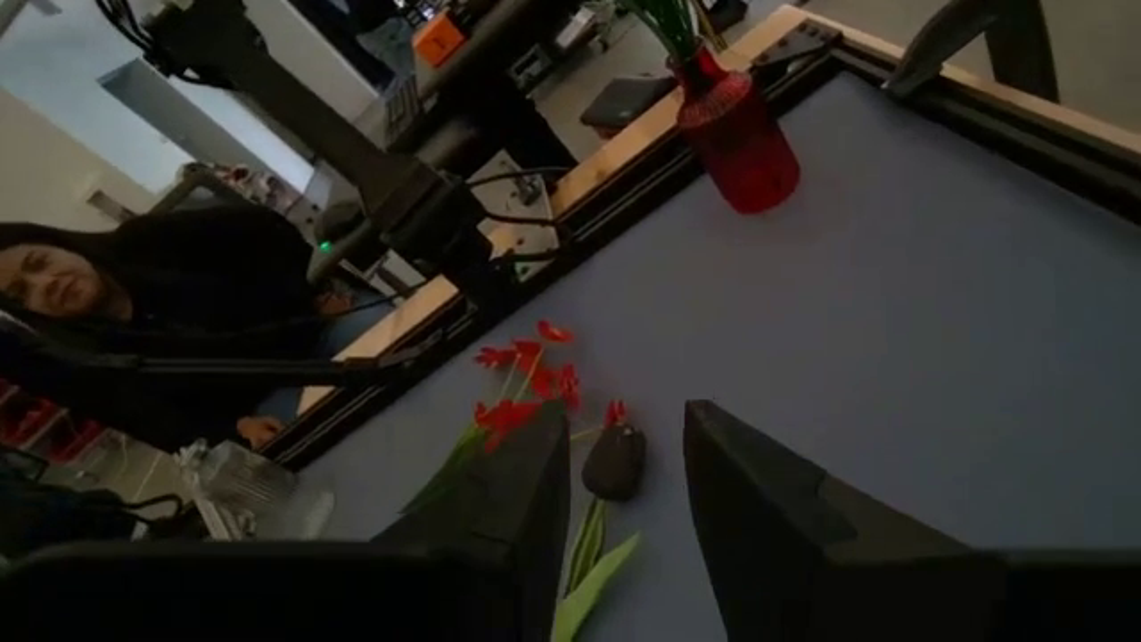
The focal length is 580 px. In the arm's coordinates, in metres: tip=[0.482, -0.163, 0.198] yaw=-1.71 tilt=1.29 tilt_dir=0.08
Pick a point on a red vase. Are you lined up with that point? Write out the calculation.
Red vase: pixel (731, 131)
Going straight down, the gripper lands: below the picture
Offset right in the picture: about 0.033 m
Offset up in the picture: about 0.311 m
Picture right, in the arm's axes = (cos(yaw), sin(yaw)) = (cos(-1.71), sin(-1.71)) = (-0.139, -0.990)
Picture up, in the arm's axes = (-sin(yaw), cos(yaw)) = (0.990, -0.139)
Move = offset right * picture right + offset up * picture up = 0.033 * (-0.139, -0.990) + 0.311 * (0.990, -0.139) = (0.303, -0.076) m
Target = tip + move = (0.482, -0.163) + (0.303, -0.076) = (0.785, -0.239) m
Distance to move = sqrt(0.303^2 + (-0.076)^2) = 0.312 m
Lined up (within 0.02 m)? 0.312 >= 0.02, so no
